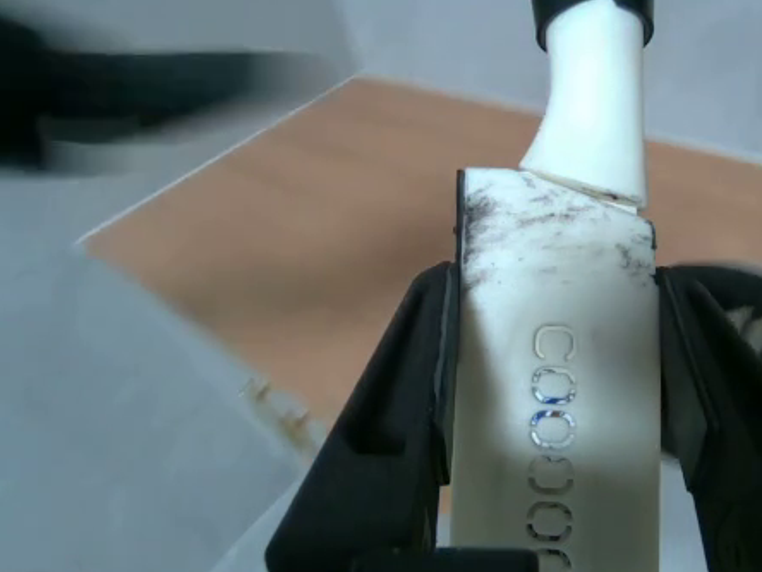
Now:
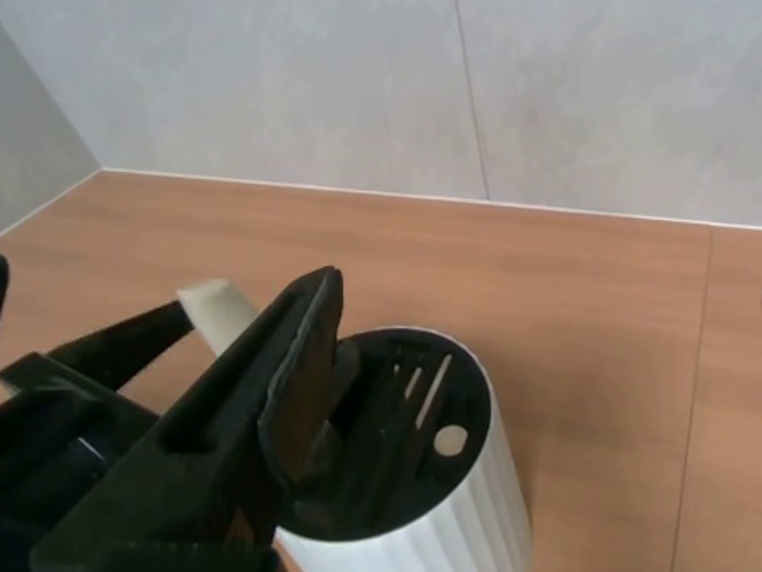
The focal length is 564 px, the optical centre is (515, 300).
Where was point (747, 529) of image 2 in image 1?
out of view
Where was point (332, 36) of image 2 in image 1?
out of view
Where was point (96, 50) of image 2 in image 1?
out of view
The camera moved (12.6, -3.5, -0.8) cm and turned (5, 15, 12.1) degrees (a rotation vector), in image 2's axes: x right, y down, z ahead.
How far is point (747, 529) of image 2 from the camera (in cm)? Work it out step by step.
Same point in image 1: out of view, so can't triangulate
Depth by eye ≈ 47.5 cm
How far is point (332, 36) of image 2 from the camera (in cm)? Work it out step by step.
Same point in image 1: out of view, so can't triangulate
Depth by eye ≈ 72.2 cm
